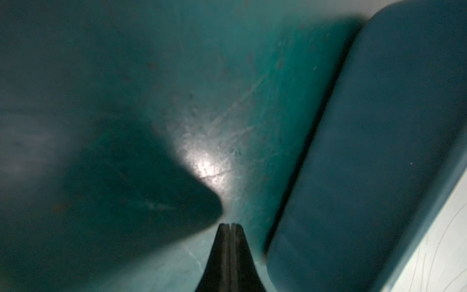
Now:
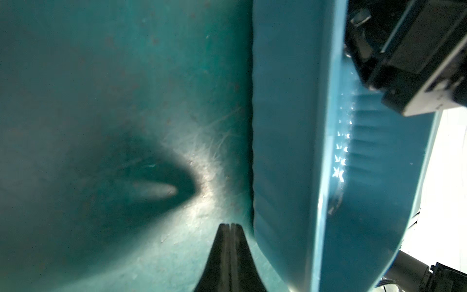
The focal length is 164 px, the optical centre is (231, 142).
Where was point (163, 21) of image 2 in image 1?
[294, 51]
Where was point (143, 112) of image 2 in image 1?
[252, 130]
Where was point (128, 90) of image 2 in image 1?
[250, 108]
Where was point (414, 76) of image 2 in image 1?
moved
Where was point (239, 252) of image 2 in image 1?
on the gripper
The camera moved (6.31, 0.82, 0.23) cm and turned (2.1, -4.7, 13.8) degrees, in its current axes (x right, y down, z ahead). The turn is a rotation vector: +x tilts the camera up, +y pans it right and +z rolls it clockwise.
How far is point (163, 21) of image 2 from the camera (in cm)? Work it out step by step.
In image 1: (294, 51)
Lens distortion: small, but non-square pixels can throw off triangulation
Estimated depth ≈ 8.2 cm
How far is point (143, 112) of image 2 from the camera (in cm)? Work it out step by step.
In image 1: (252, 130)
Lens distortion: small
Without the rotation = (252, 130) rotated by (-2.1, 4.7, -13.8) degrees = (263, 130)
Parallax in x = 263 - 143 = 120 px
Pixels from centre = 263 - 231 = 32 px
Depth = (focal length · move right - pixels from centre · move ahead) / parallax = (164 · 6.31 - 32 · 0.23) / 120 = (1034.84 - 7.36) / 120 = 1027.48 / 120 = 8.6 cm
